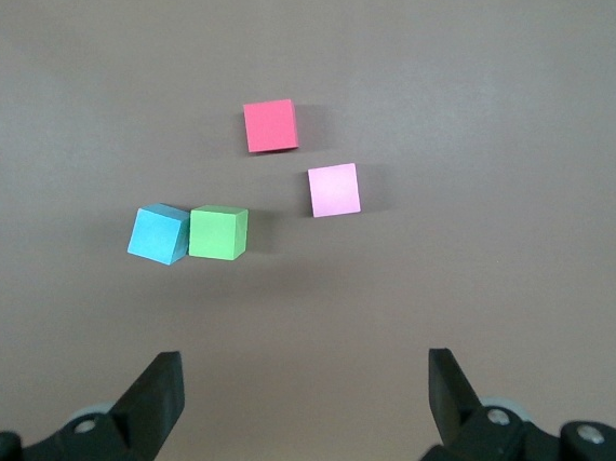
If the camera image is displayed rotated a half-turn, which side, left or right, would the blue block at (160,236) be on relative to the pink block at (270,120)?
Answer: right
With x increasing rightward in the image, would sorting the list [the pink block at (270,120), the blue block at (160,236)] by descending x leave it unchanged?
Answer: yes
After mirroring the image top-to-bottom, which would appear higher, the blue block at (160,236) or the pink block at (270,120)?
Answer: the blue block
Discarding the one that sits lower in the picture, which of the green block at (217,226) or the pink block at (270,120) is kept?
Answer: the pink block
